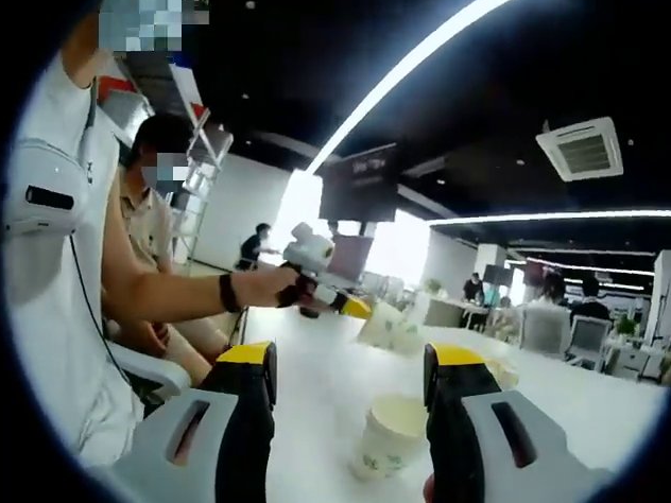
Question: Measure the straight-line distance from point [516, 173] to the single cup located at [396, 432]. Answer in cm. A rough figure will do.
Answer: About 396 cm apart.

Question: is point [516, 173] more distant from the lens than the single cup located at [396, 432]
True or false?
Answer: True.

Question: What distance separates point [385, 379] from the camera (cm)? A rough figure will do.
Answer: It's 41 cm away.

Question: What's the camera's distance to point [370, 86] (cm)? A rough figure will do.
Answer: Close to 214 cm.

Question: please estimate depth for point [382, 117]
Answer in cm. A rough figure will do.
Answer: 272 cm, roughly.

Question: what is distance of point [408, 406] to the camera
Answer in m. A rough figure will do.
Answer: Depth: 0.17 m.

